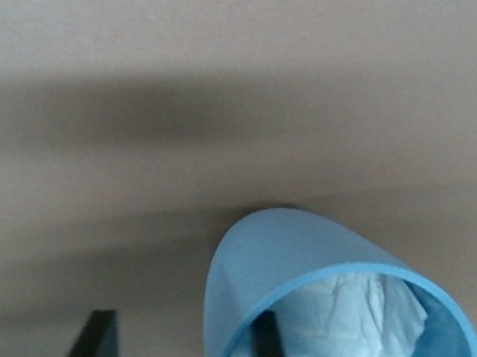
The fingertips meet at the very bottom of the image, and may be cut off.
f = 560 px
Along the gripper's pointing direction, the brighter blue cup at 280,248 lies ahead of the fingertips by 2.5 cm.
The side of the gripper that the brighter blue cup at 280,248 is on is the right.
